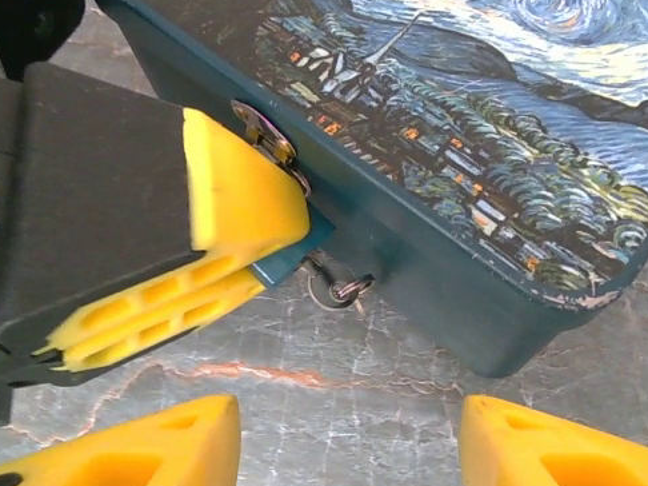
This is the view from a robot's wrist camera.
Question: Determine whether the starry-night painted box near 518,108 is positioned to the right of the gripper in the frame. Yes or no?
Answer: yes

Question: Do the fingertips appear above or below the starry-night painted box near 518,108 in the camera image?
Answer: below

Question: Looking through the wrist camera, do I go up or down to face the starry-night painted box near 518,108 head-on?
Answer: up

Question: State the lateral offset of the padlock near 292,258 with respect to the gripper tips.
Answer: left by 1.5 cm

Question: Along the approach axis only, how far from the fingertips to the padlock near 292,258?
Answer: 5.0 cm

